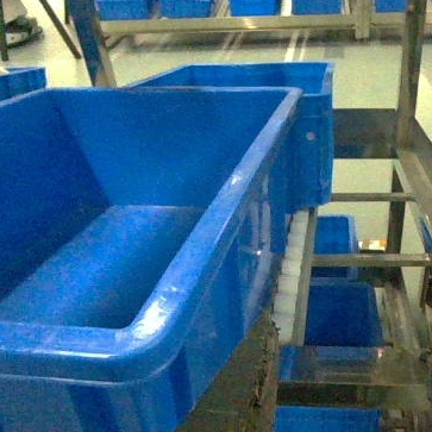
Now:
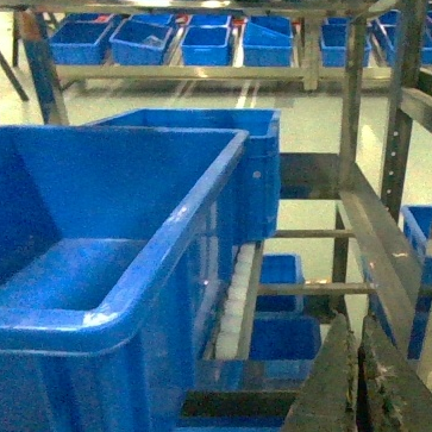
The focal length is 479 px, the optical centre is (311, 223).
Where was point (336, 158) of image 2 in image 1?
[393, 114]
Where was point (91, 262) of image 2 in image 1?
[140, 231]
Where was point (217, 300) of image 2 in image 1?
[270, 275]
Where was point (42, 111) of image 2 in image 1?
[89, 70]
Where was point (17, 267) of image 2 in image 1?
[67, 236]
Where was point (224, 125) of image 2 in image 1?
[274, 82]
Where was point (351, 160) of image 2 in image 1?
[410, 115]
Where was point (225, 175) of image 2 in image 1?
[278, 142]
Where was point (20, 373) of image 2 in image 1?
[49, 396]
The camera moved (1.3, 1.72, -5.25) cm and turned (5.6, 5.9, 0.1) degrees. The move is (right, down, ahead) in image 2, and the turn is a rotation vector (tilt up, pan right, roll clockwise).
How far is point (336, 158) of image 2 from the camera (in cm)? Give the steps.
In image 1: (393, 114)
Lens distortion: small
With the camera's turn undone = (393, 114) rotated by (-5.6, -5.9, -0.1) degrees = (342, 163)
Parallax in x = 342 - 336 = 6 px, too small to triangulate
Depth ≈ 107.8 cm
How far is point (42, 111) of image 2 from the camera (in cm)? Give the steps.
In image 1: (89, 70)
Lens distortion: small
With the camera's turn undone = (89, 70) rotated by (-5.6, -5.9, -0.1) degrees = (33, 114)
Parallax in x = 33 - 42 = -9 px, too small to triangulate
Depth ≈ 100.0 cm
